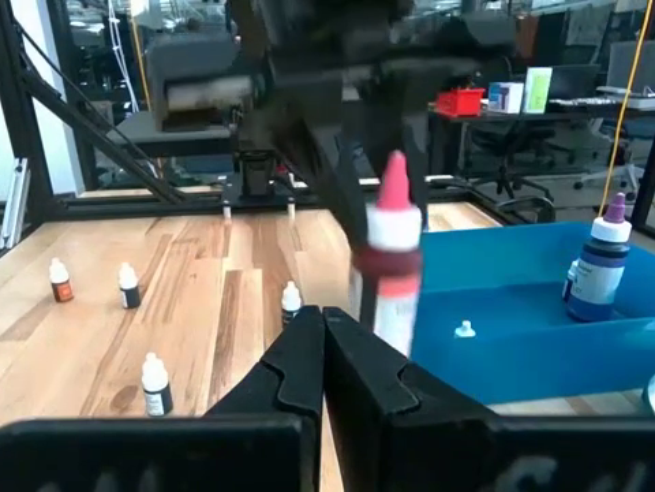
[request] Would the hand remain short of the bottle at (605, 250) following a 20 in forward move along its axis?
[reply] no
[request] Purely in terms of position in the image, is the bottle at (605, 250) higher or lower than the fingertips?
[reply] higher
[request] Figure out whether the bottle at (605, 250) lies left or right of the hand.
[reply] right
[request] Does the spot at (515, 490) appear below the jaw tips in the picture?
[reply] yes
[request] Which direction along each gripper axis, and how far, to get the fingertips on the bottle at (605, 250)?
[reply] right by 11.1 in; down by 3.3 in; forward by 10.7 in
